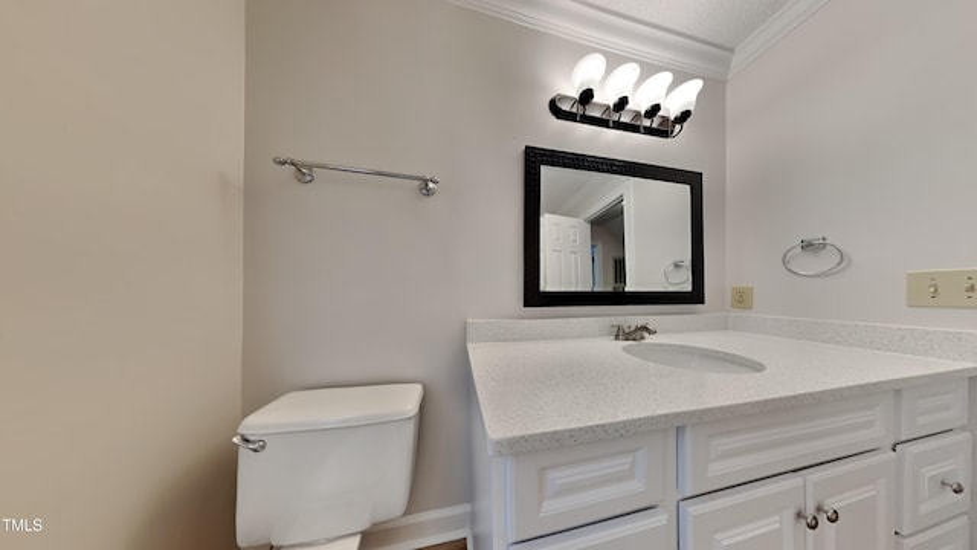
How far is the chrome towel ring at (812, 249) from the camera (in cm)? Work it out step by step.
Edges: (780, 262), (846, 253)
Physical size ~ 24.4 cm
Apparent size = sqrt((846 - 780)**2 + (262 - 253)**2) = 67 px
Focal length ~ 300 px
Distance = focal length * physical size / apparent size = 300 * 24.4 / 67 = 109.3 cm
